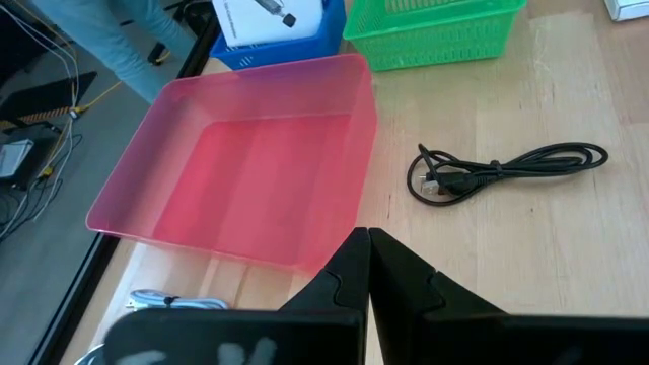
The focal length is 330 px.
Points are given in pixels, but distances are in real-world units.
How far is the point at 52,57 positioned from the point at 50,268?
2983 mm

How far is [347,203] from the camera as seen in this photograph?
0.841 ft

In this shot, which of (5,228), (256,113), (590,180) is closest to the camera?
(590,180)

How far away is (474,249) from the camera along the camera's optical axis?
0.232m

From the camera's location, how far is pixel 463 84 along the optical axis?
11.99 inches

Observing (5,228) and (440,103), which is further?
(5,228)

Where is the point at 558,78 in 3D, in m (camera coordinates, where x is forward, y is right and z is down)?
(0.272, 0.193, -0.090)

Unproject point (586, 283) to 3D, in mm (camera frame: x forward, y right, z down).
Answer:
(198, 158, 59)

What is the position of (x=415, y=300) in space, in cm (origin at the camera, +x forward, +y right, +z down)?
(6.1, 1.6, 2.1)

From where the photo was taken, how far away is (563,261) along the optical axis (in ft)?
0.686

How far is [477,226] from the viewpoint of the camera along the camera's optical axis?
0.239 meters

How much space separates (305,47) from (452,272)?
0.878 feet

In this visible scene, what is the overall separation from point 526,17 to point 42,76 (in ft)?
15.013

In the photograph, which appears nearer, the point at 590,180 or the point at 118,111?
the point at 590,180

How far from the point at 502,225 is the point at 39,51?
16.228ft

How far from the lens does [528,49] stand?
0.973ft

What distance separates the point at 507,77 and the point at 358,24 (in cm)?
15.1

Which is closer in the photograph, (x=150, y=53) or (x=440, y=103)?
(x=440, y=103)

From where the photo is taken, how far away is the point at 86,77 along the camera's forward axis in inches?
119.74

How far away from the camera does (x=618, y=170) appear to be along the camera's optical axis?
8.75 inches

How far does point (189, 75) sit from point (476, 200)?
0.427 m

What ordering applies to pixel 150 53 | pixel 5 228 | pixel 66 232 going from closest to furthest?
1. pixel 66 232
2. pixel 5 228
3. pixel 150 53

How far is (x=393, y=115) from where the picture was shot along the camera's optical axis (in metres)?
0.318
